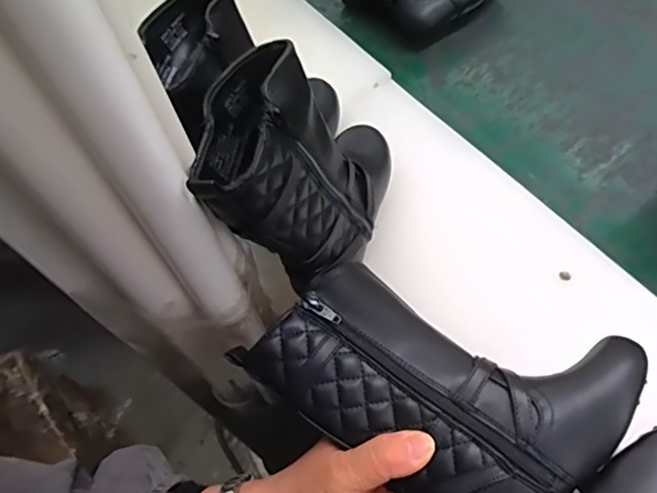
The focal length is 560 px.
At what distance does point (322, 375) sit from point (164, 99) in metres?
0.18

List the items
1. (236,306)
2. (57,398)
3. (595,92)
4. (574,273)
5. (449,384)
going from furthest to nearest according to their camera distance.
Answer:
(57,398) > (595,92) > (574,273) > (236,306) > (449,384)

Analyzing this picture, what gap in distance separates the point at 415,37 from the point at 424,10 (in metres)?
0.03

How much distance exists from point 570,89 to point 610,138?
0.271ft

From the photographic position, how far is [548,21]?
2.187ft

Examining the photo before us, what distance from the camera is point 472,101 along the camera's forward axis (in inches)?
23.99

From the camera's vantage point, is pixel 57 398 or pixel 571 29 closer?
pixel 571 29

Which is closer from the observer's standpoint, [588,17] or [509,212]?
[509,212]

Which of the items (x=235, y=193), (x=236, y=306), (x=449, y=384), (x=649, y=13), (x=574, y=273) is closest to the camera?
(x=235, y=193)

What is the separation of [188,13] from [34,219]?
166 mm

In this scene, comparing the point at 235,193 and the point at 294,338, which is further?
the point at 294,338

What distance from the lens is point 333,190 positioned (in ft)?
1.25

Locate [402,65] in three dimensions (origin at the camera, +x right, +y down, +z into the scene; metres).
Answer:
(0.090, -0.218, 0.653)

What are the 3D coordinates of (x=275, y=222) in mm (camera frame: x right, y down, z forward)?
(-30, -15, 328)

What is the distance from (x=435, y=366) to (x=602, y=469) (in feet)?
0.36

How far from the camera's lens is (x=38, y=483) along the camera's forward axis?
0.37 m

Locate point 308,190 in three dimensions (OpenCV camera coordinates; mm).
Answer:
(-11, -36, 352)

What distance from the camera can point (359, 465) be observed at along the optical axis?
311 millimetres

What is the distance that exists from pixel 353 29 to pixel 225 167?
46.0 cm

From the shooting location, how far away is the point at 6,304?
1.59m

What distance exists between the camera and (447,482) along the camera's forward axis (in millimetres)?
307

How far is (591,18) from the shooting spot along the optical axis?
2.175ft

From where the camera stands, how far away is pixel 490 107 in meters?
0.60
